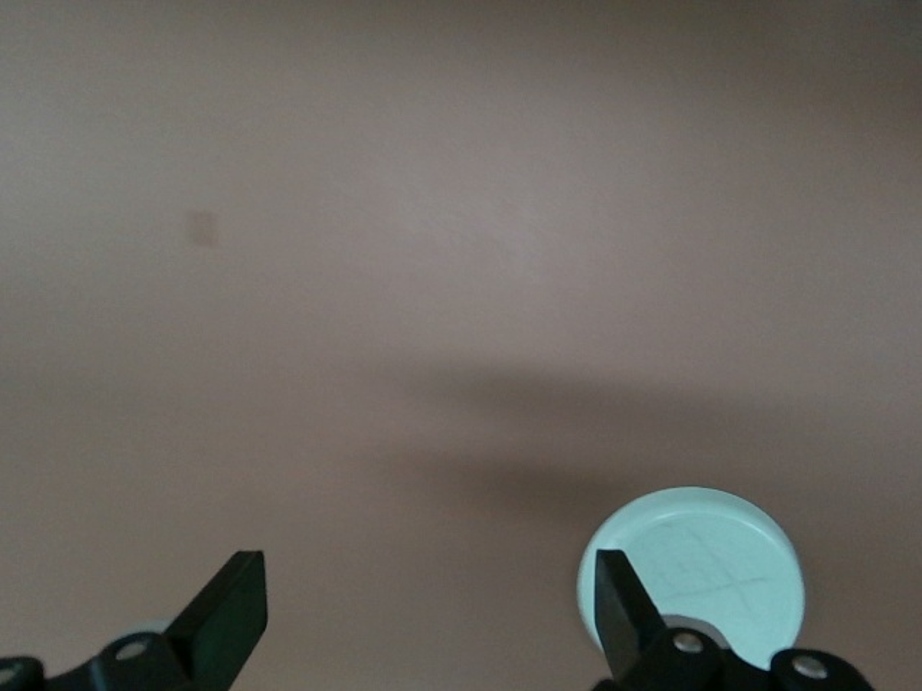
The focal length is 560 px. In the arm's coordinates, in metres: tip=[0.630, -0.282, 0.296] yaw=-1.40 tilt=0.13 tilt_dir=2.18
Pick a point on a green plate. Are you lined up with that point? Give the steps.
Green plate: at (706, 569)
Going straight down, the gripper lands at: (495, 374)
Error right in the picture ≈ 0.163 m
Error up in the picture ≈ -0.146 m
Picture right, in the arm's axes = (cos(yaw), sin(yaw)) = (cos(-1.40), sin(-1.40)) = (0.170, -0.985)
Picture up, in the arm's axes = (-sin(yaw), cos(yaw)) = (0.985, 0.170)
Move = error right * picture right + error up * picture up = 0.163 * (0.170, -0.985) + (-0.146) * (0.985, 0.170) = (-0.116, -0.185) m
Goal = tip + move = (0.630, -0.282) + (-0.116, -0.185) = (0.514, -0.467) m
Length of the move = sqrt((-0.116)^2 + (-0.185)^2) = 0.218 m
Lined up (within 0.02 m)? 0.218 >= 0.02, so no
